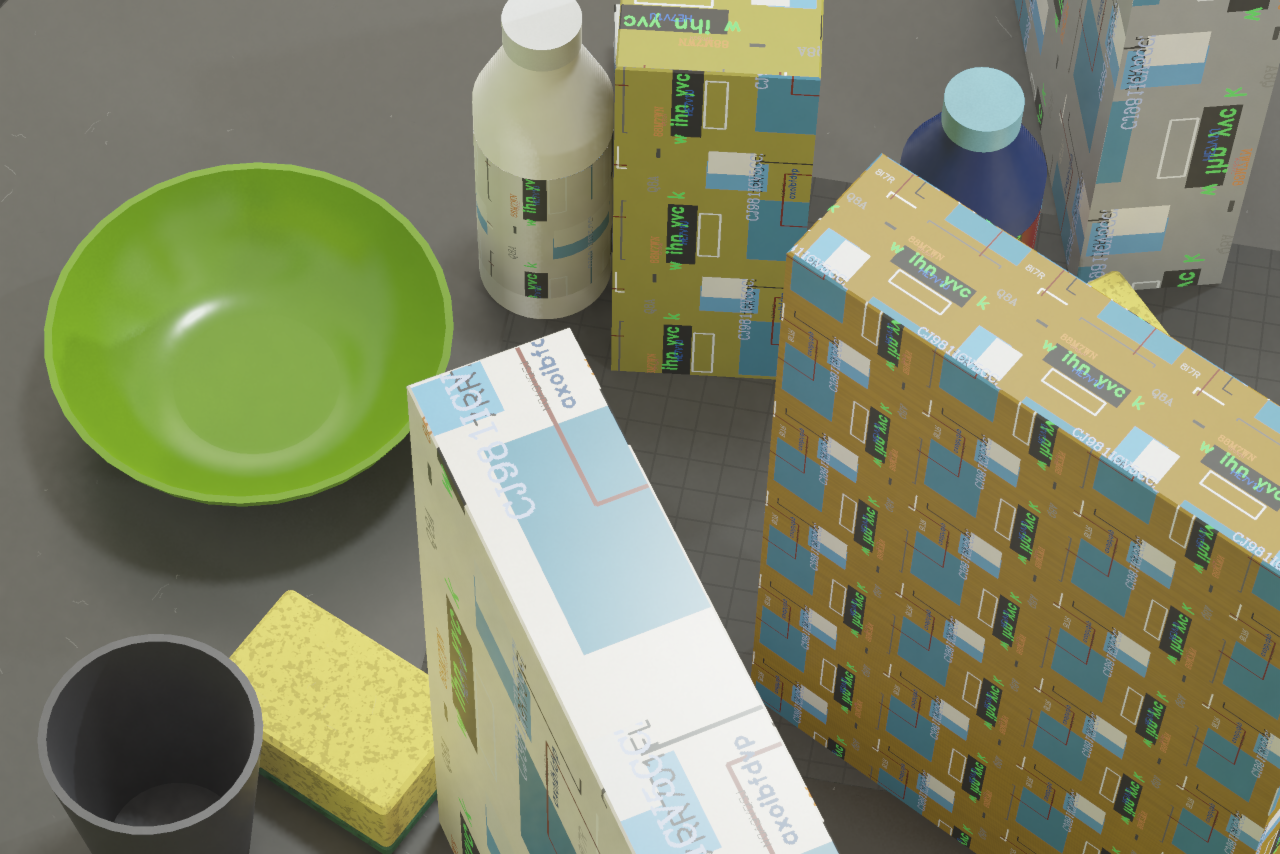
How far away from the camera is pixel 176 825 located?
4.094ft

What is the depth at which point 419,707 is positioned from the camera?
1.34 m

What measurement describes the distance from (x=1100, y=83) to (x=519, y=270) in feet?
0.79

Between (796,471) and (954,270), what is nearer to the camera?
(954,270)

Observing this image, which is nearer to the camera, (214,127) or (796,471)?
(796,471)

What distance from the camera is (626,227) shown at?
4.501 feet

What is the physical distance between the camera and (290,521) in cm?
142.0

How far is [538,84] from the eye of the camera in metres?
1.36

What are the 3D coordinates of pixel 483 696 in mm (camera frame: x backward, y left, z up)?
(-1160, 50, -86)

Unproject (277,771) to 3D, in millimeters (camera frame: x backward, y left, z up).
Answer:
(-1346, 134, -128)

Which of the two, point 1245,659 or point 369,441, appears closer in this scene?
point 1245,659

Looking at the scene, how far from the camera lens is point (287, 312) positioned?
1.47 meters

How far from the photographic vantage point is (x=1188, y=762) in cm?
119.0

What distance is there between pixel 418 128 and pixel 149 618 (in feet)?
0.83

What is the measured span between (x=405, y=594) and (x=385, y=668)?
0.06m

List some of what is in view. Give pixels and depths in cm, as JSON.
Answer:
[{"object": "sponge", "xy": [341, 721], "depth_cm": 133.2}, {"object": "box", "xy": [710, 179], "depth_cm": 134.3}]

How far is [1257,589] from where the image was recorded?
1086mm

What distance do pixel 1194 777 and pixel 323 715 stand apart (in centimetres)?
32.9
